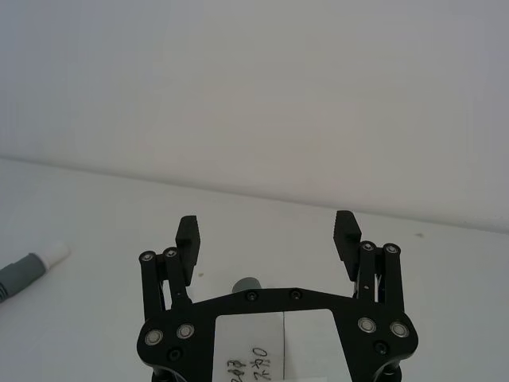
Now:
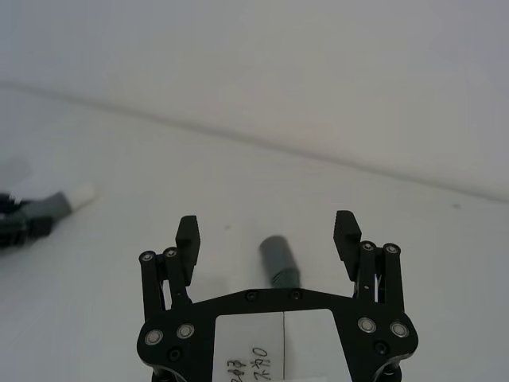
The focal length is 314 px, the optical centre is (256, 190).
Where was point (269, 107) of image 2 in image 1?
[237, 157]
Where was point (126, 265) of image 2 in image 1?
[100, 320]
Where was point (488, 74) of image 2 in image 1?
[425, 116]
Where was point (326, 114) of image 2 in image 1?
[290, 160]
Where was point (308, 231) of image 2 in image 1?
[280, 271]
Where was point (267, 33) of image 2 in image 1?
[229, 91]
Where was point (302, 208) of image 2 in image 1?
[274, 249]
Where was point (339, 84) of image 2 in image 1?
[298, 132]
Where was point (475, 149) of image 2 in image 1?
[427, 181]
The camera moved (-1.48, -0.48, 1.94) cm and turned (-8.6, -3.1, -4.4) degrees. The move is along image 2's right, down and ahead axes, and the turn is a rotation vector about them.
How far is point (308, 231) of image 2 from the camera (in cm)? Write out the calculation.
Match in image 1: (280, 271)
Lens distortion: small
Without the rotation = (280, 271) rotated by (8.6, 3.1, 4.4) degrees = (292, 225)
Shift in x = 292 - 308 = -16 px
Pixels from centre = 292 - 256 = 36 px
Depth = (focal length * move right - pixels from centre * move ahead) / shift = (314 * (-1.48) - 36 * 1.94) / (-16) = (-464.72 - 69.84) / (-16) = -534.56 / (-16) = 33.4 cm
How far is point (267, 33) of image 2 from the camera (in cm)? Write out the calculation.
Match in image 1: (229, 91)
Lens distortion: small
Without the rotation = (229, 91) rotated by (8.6, 3.1, 4.4) degrees = (255, 35)
Shift in x = 255 - 267 = -12 px
Pixels from centre = 255 - 256 = -1 px
Depth = (focal length * move right - pixels from centre * move ahead) / shift = (314 * (-1.48) - (-1) * 1.94) / (-12) = (-464.72 - (-1.94)) / (-12) = -462.78 / (-12) = 38.6 cm
